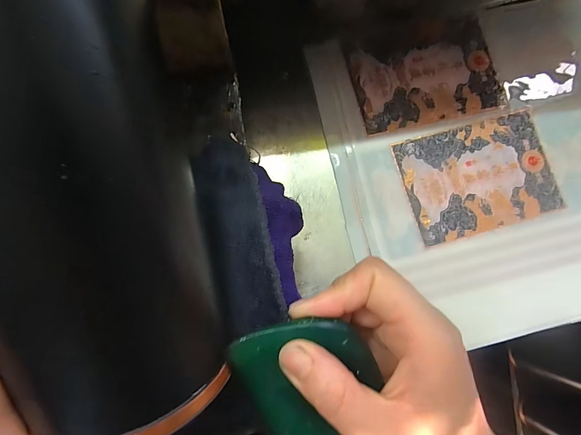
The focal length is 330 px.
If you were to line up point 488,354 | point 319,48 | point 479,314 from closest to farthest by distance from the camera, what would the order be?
point 479,314
point 319,48
point 488,354

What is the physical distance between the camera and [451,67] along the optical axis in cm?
30.7

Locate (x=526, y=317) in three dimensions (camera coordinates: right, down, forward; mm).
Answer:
(195, 83, 269)

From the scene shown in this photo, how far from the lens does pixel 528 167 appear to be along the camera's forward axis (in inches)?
11.65

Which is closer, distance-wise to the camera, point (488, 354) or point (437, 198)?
point (437, 198)

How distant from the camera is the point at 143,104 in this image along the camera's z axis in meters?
0.115

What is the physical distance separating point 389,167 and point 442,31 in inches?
5.57

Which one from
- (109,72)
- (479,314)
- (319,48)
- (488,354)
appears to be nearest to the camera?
(109,72)

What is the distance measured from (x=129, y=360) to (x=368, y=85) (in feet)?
0.925

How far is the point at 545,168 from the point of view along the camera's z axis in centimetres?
29.8

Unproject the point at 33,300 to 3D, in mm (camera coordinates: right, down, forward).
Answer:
(-82, 26, 104)

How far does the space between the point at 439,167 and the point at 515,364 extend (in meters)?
0.472

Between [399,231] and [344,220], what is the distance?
0.048 meters

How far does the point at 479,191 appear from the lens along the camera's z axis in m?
0.291

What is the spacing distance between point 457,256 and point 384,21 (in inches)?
8.71

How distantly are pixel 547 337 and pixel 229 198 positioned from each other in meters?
0.588

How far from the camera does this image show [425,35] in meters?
0.309

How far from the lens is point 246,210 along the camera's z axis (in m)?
0.179

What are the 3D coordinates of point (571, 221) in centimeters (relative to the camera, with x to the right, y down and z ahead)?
(24.8, 0.4, 28.9)

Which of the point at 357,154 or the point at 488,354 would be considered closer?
the point at 357,154

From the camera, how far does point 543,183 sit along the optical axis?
29.4cm

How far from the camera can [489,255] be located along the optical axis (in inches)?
11.12
